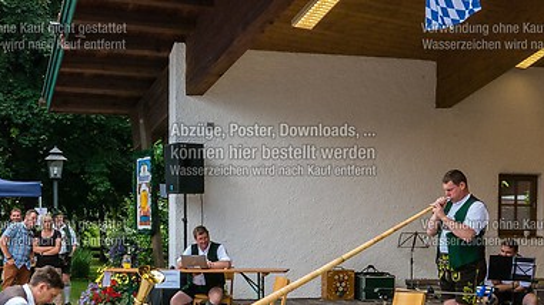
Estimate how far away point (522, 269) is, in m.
9.008
